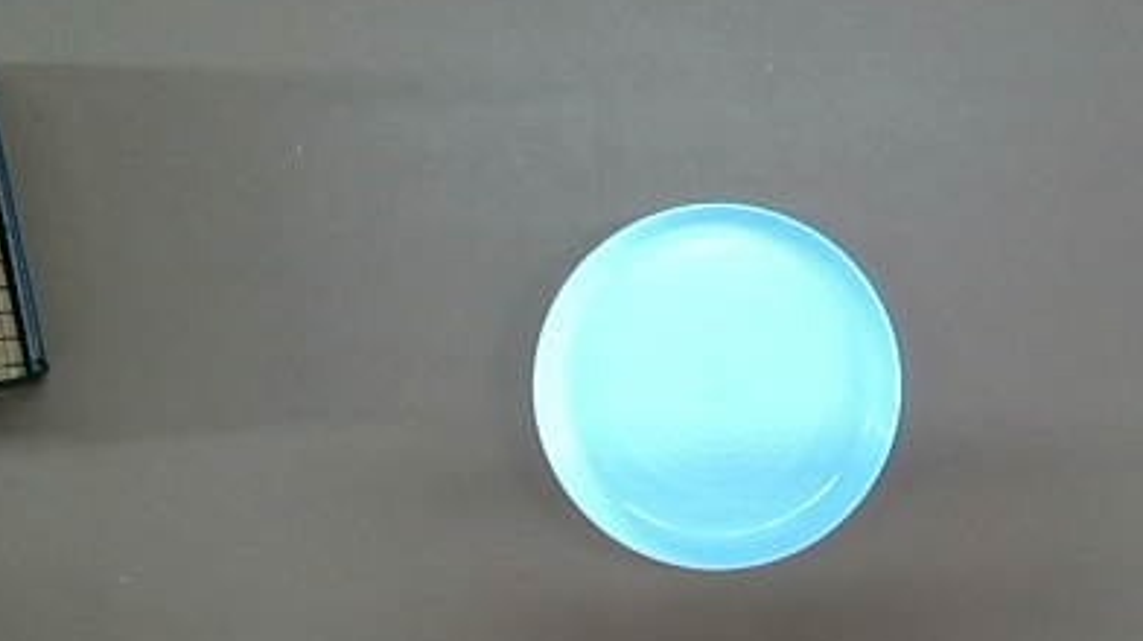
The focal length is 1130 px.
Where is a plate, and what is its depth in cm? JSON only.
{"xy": [715, 371], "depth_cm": 58.2}
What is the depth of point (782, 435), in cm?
58.8
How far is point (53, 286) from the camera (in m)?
0.565
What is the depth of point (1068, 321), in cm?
58.3
